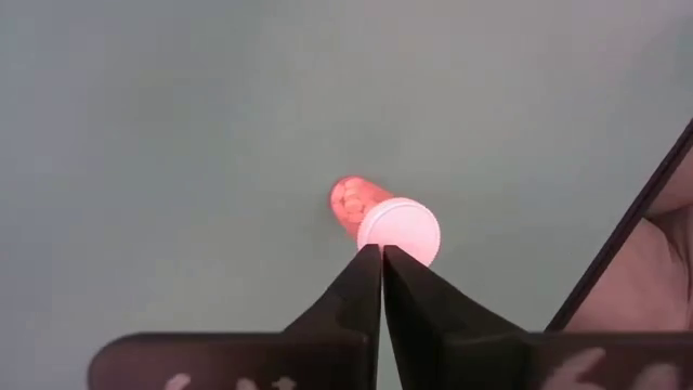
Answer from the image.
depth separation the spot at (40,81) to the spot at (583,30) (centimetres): 5
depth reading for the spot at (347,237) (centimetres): 17
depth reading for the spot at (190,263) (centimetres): 15
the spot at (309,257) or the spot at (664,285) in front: spot at (309,257)
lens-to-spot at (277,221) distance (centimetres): 16
